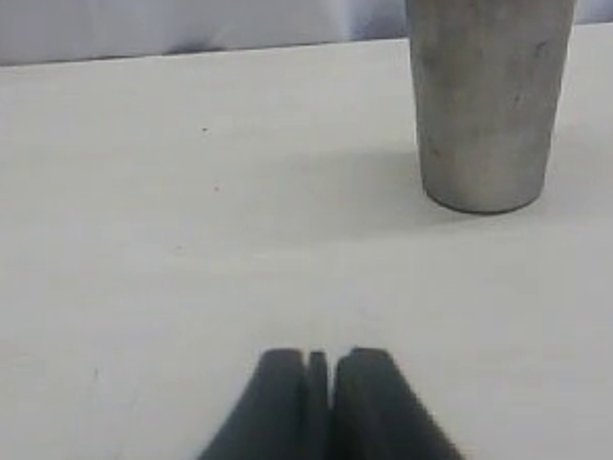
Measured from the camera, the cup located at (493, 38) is 43.4 cm away.
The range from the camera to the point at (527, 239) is 47.1 cm.
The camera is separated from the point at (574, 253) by 45.9 cm.
